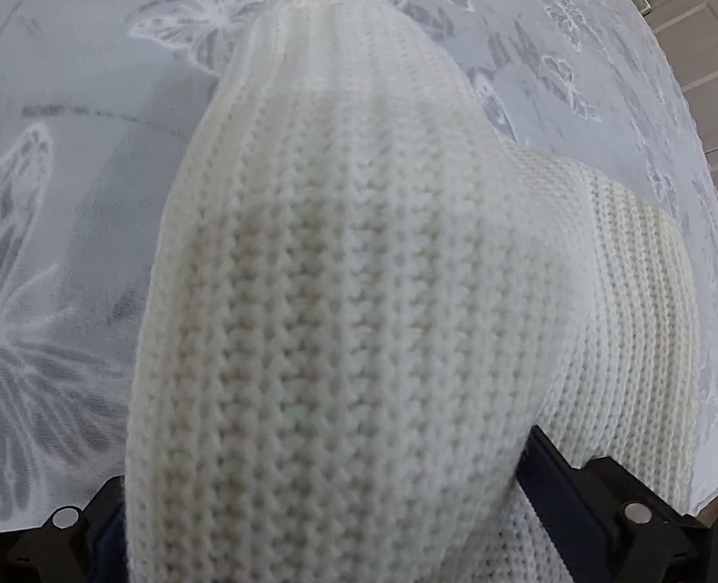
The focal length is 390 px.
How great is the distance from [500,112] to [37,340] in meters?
0.246

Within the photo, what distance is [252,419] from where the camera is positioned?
0.062m

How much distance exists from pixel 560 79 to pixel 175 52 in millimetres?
279

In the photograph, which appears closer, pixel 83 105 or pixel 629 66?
pixel 83 105

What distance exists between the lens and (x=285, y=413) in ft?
0.207

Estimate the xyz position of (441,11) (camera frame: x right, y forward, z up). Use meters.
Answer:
(0.055, 0.204, 0.182)

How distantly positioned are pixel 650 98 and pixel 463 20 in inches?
15.98

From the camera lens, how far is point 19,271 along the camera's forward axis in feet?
0.302

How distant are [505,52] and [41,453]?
0.329m

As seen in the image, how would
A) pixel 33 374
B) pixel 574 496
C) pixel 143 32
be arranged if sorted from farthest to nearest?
pixel 143 32 → pixel 33 374 → pixel 574 496

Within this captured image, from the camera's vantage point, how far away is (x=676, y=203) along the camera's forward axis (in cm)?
34.0

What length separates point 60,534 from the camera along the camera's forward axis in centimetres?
5.1

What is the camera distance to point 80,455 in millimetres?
92

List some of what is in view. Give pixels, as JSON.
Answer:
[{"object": "white knit garment", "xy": [349, 318]}]

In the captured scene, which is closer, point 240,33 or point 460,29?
point 240,33

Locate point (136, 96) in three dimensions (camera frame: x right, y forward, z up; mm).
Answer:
(-83, 118, 75)

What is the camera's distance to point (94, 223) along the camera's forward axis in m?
0.106

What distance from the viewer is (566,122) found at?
23.9cm
